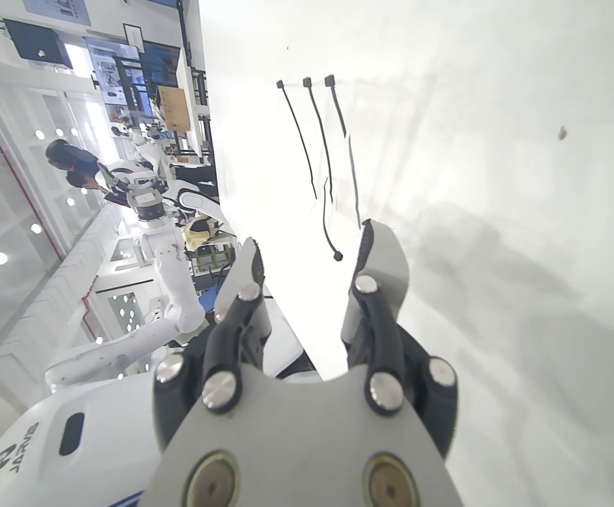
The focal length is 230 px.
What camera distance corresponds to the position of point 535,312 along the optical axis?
0.09m

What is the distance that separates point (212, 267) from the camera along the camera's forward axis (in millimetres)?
4587

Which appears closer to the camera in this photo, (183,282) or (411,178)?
(411,178)

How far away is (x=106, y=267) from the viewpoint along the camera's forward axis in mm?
5305

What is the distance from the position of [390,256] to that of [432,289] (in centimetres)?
5.2

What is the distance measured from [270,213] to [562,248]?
1.021ft

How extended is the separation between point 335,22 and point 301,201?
0.15 metres

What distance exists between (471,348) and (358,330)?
0.254 ft

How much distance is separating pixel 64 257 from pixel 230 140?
6.71 meters

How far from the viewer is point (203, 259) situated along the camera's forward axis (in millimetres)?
4596

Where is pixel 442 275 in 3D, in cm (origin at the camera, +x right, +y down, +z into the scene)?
(7.4, 1.9, 12.1)

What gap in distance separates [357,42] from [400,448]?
20.5 cm

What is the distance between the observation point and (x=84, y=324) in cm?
475.4

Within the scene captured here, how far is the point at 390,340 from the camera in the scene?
0.222 feet

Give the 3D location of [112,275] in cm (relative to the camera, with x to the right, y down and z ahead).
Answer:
(-490.5, 85.3, 526.7)

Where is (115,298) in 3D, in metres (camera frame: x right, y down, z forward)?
(-4.843, 1.416, 5.275)

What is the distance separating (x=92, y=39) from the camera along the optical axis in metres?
3.54

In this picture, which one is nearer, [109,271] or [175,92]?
[175,92]

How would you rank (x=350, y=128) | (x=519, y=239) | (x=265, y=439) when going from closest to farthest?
1. (x=265, y=439)
2. (x=519, y=239)
3. (x=350, y=128)

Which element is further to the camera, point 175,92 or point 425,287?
point 175,92

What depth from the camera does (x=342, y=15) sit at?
0.15 m

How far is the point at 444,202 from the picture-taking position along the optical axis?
0.374 feet

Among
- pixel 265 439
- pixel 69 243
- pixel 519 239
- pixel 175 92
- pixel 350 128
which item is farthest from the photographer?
pixel 69 243
